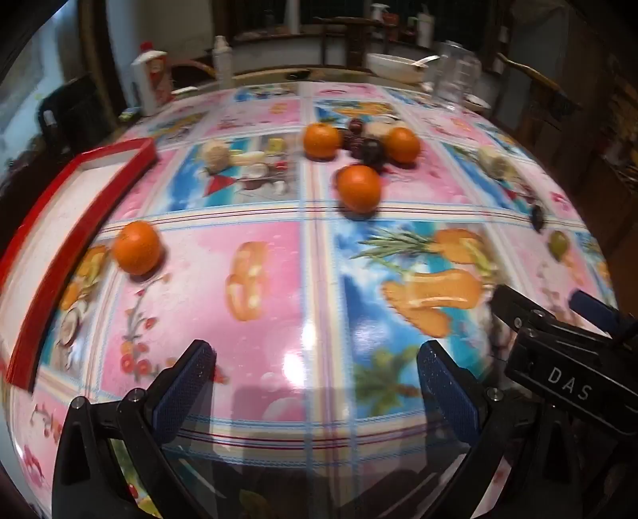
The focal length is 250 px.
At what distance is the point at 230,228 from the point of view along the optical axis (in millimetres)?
160

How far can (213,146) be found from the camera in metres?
0.18

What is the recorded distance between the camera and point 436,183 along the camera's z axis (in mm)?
198

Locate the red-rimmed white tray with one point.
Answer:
[60, 224]

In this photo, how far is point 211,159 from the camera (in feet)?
0.62

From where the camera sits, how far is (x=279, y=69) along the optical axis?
637 millimetres

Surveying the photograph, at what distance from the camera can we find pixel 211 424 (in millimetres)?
92

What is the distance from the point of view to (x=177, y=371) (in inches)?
3.07

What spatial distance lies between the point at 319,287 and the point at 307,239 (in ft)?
0.12

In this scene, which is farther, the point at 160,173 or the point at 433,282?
the point at 160,173

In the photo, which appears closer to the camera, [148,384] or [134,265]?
[148,384]

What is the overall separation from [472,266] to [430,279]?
4.0 centimetres

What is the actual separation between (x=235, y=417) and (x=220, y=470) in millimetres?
29

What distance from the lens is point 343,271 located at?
0.14 meters

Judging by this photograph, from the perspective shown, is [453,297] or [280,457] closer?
[280,457]

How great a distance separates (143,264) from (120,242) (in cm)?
2.2

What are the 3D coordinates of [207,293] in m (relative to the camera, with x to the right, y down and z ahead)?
(-0.062, 0.014, 0.132)

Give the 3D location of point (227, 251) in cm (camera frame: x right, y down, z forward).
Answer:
(-5.6, -1.2, 14.9)
